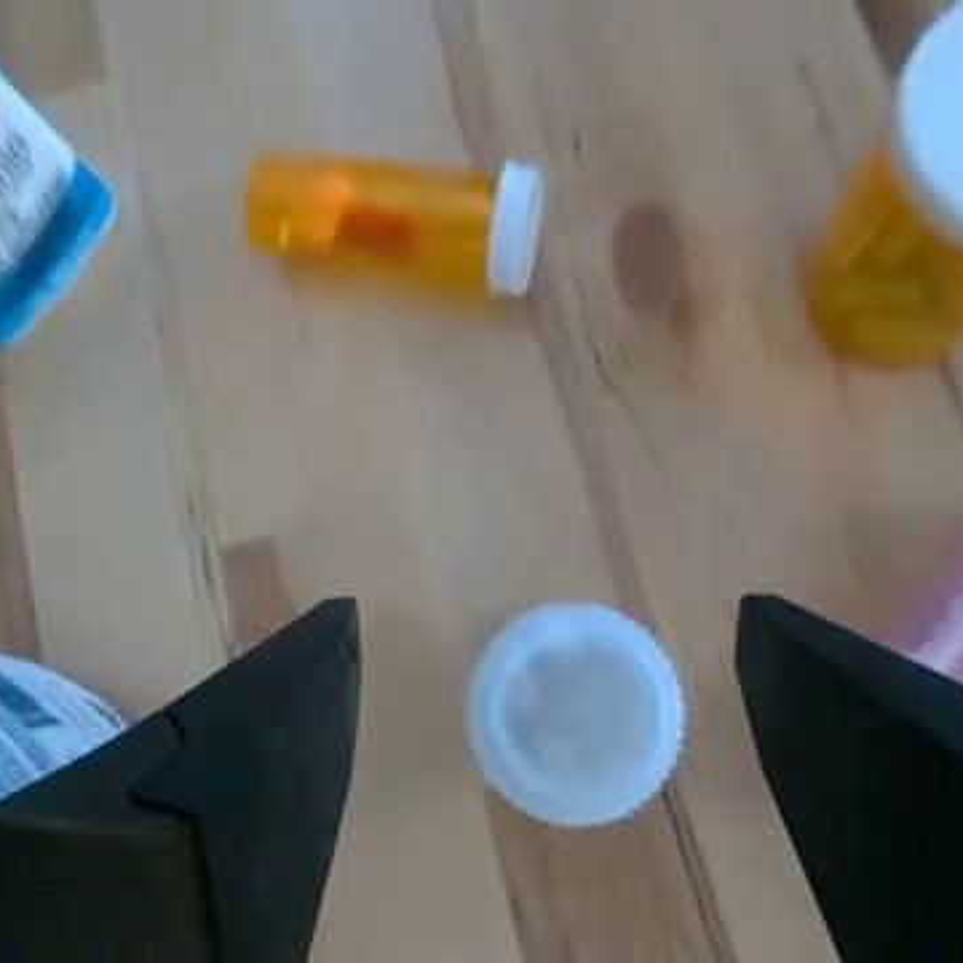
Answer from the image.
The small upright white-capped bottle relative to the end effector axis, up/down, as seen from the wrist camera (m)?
0.017 down
